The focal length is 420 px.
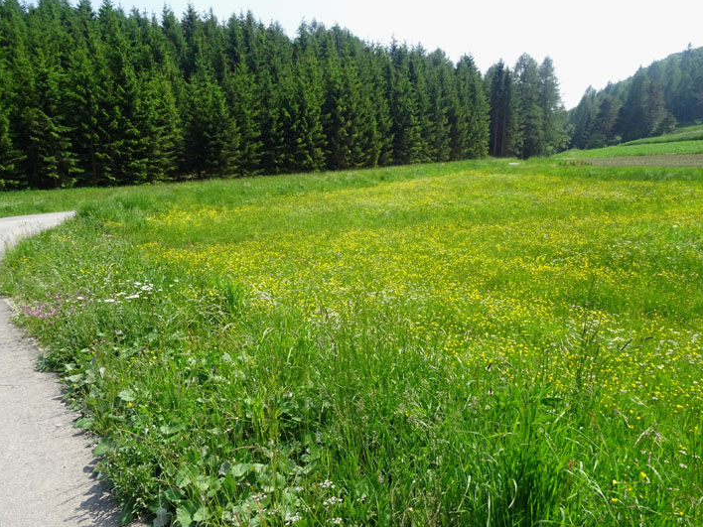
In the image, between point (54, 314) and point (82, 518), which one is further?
point (54, 314)

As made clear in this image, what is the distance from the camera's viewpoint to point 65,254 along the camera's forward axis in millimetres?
9550

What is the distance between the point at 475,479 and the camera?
234 centimetres

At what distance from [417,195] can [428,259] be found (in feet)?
50.6

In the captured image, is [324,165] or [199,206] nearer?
[199,206]

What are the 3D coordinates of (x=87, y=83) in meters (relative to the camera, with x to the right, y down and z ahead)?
(-26.74, -18.25, 43.29)

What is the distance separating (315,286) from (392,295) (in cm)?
154

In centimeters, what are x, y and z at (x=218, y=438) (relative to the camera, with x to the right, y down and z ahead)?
(-105, 139, 331)

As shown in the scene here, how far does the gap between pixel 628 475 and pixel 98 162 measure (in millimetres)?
51065

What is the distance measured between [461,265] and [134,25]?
9450 cm

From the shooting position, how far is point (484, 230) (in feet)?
50.6

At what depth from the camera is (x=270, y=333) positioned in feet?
15.5

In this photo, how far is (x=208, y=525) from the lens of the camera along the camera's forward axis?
263 centimetres

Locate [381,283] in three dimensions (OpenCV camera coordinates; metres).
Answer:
(0.67, 0.43, 9.00)

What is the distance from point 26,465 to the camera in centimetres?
339

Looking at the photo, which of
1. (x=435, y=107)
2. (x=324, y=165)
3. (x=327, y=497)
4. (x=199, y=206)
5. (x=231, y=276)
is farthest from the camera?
(x=435, y=107)

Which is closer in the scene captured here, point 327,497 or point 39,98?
point 327,497

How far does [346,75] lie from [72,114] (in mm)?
36116

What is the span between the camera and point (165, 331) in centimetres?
550

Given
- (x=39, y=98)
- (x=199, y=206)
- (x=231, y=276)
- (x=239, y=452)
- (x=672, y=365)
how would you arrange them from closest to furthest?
(x=239, y=452) → (x=672, y=365) → (x=231, y=276) → (x=199, y=206) → (x=39, y=98)

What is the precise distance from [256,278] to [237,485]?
6.40 meters

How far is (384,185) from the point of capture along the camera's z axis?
33.7 m

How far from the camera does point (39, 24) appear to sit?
238 ft
